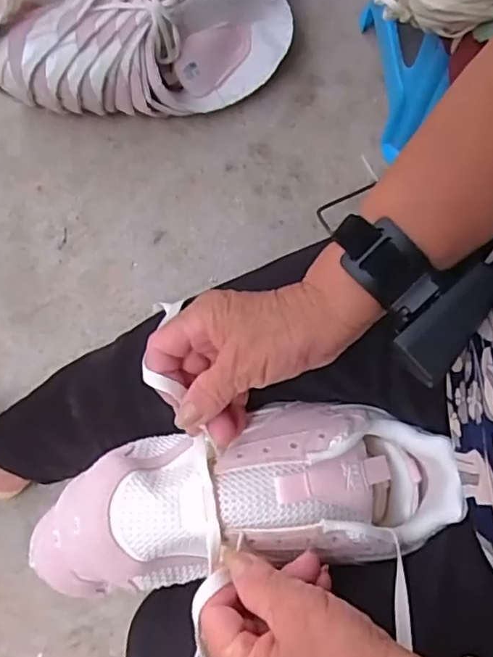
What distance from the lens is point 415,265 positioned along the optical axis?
299mm

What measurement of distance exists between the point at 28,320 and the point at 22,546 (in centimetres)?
28.2

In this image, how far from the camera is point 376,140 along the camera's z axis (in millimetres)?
845

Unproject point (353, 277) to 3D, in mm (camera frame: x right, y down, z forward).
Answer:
(58, -28, 300)

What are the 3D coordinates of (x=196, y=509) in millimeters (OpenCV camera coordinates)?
(-28, 104, 341)

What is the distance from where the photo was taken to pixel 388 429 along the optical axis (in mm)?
378

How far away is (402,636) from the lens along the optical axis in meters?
0.328

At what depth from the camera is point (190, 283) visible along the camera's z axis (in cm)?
77.7

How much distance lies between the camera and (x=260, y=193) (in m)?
0.802

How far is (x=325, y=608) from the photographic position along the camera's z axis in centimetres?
27.7

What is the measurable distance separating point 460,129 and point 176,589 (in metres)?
0.326

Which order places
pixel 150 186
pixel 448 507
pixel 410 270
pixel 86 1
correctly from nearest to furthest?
pixel 410 270 → pixel 448 507 → pixel 86 1 → pixel 150 186

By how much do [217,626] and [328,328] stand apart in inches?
6.15

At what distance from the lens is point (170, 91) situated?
77.5cm

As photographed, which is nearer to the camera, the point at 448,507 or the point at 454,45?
the point at 448,507

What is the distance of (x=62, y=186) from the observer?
81.6 centimetres

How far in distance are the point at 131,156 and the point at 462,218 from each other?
2.060 feet

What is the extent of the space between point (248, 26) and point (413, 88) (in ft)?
0.882

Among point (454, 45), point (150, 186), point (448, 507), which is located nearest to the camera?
point (448, 507)

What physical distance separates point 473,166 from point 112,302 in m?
0.572

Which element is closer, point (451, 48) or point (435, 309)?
point (435, 309)

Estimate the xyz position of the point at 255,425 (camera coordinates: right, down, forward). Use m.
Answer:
(0.006, 0.061, 0.372)

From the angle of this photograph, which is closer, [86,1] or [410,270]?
[410,270]
